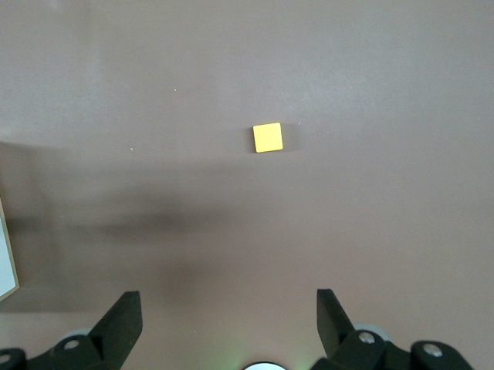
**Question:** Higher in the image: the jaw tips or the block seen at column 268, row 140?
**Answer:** the block seen at column 268, row 140

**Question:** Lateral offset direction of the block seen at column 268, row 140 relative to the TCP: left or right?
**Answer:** right

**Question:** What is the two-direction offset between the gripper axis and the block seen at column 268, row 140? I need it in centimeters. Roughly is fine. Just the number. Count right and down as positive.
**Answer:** [5, -10]

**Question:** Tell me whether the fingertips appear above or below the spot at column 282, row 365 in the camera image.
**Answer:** above

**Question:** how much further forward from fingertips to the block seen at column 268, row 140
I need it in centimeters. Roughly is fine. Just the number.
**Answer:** 41

